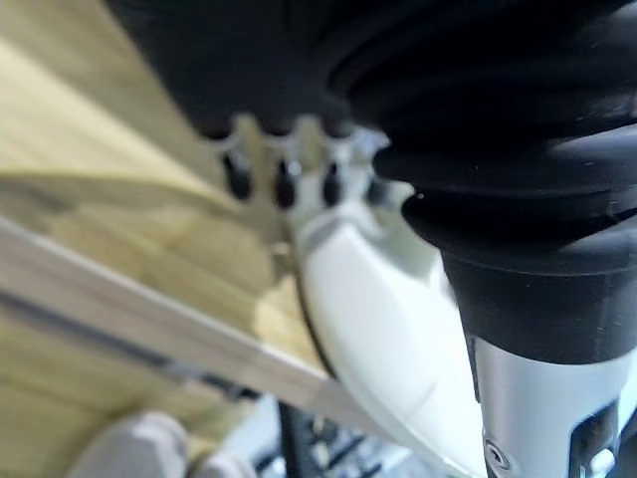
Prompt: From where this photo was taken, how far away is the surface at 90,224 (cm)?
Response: 15.6 cm from the camera.

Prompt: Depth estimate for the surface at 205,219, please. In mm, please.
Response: 198 mm.

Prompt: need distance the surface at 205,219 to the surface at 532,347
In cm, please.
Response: My estimate is 18.1 cm.

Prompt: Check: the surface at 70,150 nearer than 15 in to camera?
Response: Yep.

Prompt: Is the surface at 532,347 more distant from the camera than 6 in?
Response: Nope.

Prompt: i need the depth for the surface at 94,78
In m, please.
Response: Roughly 0.179 m.

